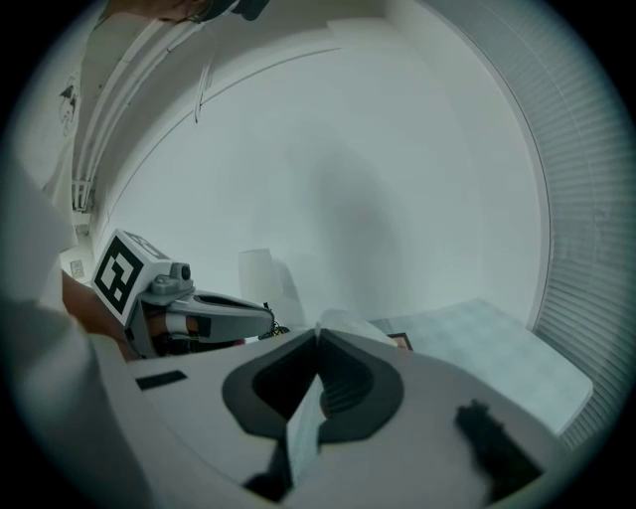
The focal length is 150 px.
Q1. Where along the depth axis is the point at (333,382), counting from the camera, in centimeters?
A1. ~7.7 cm

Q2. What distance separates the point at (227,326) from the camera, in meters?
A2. ~0.115 m

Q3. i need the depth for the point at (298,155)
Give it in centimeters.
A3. ~53.4 cm

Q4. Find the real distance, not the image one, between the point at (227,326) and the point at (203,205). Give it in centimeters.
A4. ~79.1 cm

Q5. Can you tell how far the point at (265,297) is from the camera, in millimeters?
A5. ~468 mm

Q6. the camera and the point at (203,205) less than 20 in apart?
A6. no

